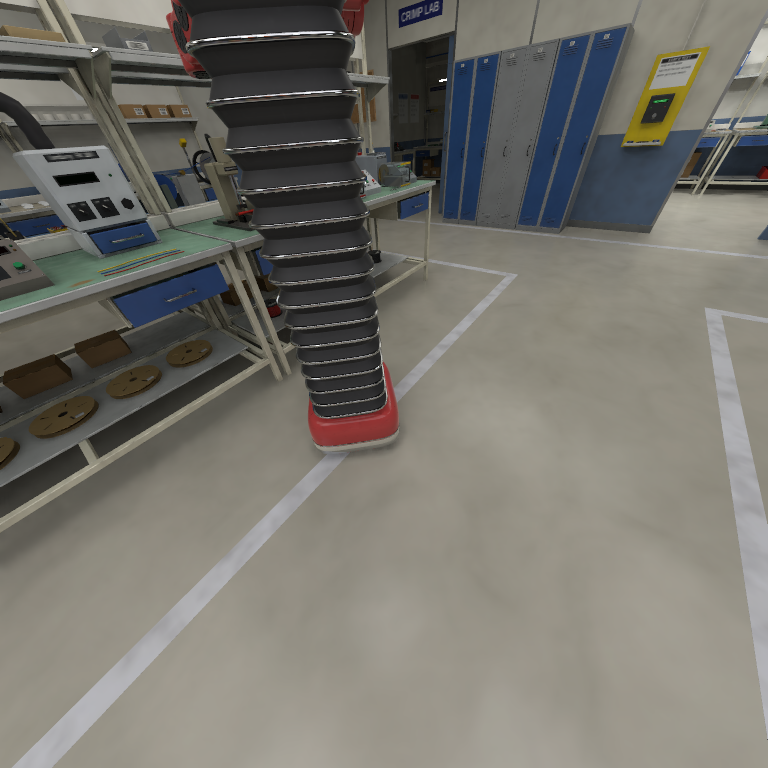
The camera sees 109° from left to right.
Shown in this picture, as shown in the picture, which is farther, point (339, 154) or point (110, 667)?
point (110, 667)

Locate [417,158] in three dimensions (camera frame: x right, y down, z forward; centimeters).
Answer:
(95.3, -641.7, 767.1)

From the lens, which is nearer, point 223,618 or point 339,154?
point 339,154

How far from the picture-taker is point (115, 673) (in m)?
0.845

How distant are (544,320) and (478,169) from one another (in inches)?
122.39

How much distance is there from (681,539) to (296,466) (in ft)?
5.235

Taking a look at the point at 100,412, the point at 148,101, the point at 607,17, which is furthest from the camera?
the point at 148,101

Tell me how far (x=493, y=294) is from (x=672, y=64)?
10.189 feet

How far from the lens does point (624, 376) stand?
5.429ft

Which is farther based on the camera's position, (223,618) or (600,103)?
(600,103)

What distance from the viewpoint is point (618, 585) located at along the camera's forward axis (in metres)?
0.925

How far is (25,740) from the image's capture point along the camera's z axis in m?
0.758

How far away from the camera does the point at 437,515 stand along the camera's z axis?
1.129m

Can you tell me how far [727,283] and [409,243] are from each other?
3291mm

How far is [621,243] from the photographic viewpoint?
10.965 ft

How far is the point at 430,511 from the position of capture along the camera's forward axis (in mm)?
1143

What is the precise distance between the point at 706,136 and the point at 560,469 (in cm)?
723.8

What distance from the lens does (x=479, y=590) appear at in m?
0.938

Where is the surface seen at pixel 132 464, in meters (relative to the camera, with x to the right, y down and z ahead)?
(-1.317, 0.422, 1.412)

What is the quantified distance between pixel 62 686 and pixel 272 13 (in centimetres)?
182.4

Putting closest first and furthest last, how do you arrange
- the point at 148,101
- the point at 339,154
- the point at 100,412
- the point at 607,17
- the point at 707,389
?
1. the point at 339,154
2. the point at 100,412
3. the point at 707,389
4. the point at 607,17
5. the point at 148,101

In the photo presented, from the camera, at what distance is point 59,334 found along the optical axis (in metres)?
2.525

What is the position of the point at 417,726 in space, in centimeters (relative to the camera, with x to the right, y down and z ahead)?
(9.1, 93.1, 73.3)
